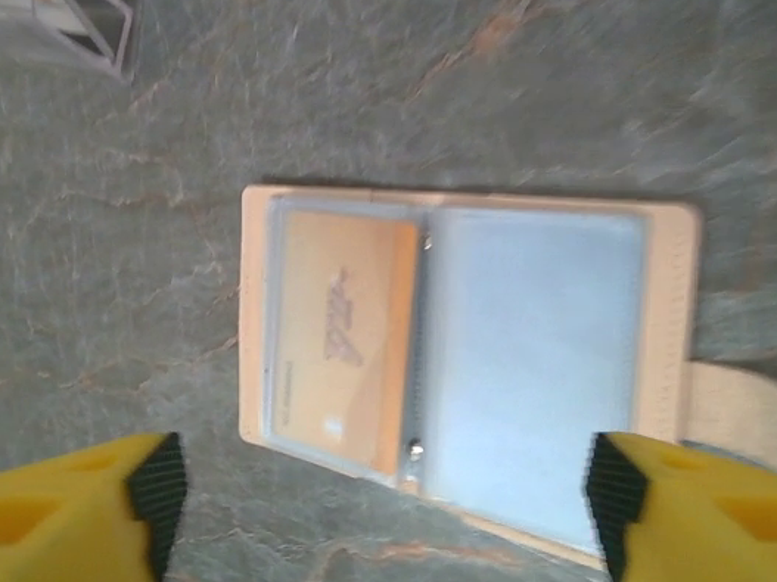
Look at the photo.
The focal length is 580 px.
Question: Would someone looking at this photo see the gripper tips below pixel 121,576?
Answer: no

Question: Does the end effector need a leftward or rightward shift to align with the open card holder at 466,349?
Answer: right

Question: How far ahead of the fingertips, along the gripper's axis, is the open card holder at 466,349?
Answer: 0.079 meters

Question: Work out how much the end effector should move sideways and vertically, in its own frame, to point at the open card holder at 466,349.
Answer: right by 0.026 meters, then down by 0.037 meters

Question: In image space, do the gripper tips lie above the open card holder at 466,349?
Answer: no

